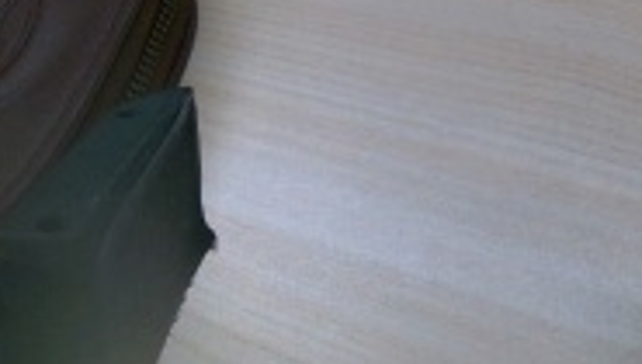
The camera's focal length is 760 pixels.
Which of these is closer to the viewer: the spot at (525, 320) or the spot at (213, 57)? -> The spot at (525, 320) is closest.
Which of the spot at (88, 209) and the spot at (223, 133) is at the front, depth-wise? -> The nearer one is the spot at (88, 209).
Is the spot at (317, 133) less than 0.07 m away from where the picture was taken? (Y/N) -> N
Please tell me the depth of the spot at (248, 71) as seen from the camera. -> It's about 0.185 m away.
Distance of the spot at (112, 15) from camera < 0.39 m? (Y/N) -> Y
